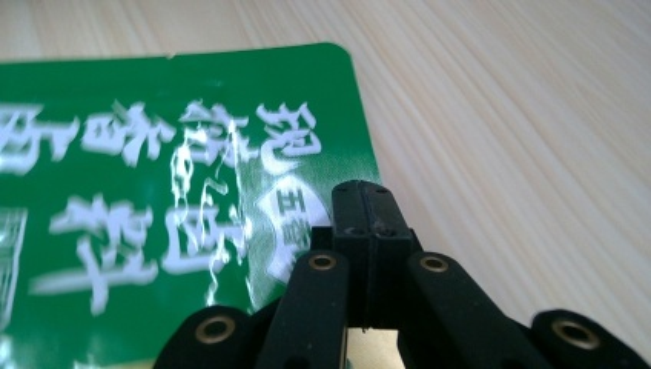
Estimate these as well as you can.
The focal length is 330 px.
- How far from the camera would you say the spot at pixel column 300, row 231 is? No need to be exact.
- 110 millimeters.
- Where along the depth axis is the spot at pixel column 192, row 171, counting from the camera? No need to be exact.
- Looks like 112 millimeters.
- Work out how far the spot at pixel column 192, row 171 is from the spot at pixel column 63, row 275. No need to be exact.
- They're about 45 millimeters apart.
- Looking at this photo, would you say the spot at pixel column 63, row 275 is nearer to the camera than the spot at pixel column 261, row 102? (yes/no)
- Yes
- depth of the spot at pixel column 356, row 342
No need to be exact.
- 81 millimeters.
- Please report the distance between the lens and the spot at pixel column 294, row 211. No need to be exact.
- The depth is 113 millimeters.
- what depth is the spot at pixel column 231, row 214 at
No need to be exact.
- Estimated at 108 millimeters.
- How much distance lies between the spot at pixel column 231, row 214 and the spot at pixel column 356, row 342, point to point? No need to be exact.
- It's about 55 millimeters.
